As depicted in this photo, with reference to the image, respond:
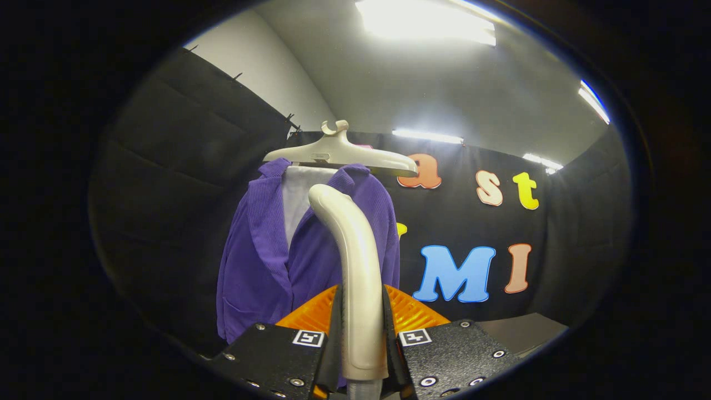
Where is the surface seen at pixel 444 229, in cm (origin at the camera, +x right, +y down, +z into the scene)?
(38.4, 11.6, 77.4)

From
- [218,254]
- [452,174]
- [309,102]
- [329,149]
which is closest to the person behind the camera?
[329,149]

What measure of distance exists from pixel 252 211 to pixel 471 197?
917 millimetres

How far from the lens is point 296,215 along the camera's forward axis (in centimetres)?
31.8

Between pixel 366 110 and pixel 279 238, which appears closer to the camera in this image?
pixel 279 238

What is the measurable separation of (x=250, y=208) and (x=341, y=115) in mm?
3412

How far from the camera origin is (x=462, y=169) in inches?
34.80

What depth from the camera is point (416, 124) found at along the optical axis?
2821mm

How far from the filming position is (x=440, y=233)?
2.528ft

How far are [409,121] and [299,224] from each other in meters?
3.215

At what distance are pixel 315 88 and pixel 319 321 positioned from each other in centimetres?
312.2

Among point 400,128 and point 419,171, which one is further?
point 400,128

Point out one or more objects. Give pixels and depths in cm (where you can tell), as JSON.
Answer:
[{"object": "purple corduroy jacket", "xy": [261, 266], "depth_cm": 27.3}, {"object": "cream plastic hanger", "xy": [339, 153]}, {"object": "white garment", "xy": [300, 200], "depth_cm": 33.1}, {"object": "garment steamer", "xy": [358, 278], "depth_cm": 11.9}]

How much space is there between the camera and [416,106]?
234.2 centimetres

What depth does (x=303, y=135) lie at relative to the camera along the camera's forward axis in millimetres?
1202

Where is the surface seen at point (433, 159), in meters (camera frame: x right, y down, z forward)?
(0.415, -0.312, 0.957)

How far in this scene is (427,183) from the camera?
35.33 inches

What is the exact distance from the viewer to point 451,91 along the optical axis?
69.40 inches
